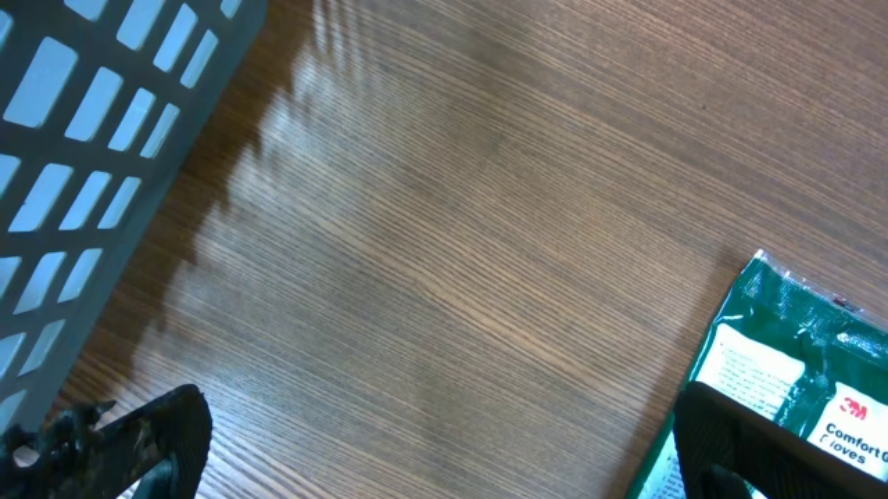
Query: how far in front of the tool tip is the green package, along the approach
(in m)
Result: ~0.132m.
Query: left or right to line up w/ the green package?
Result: Right.
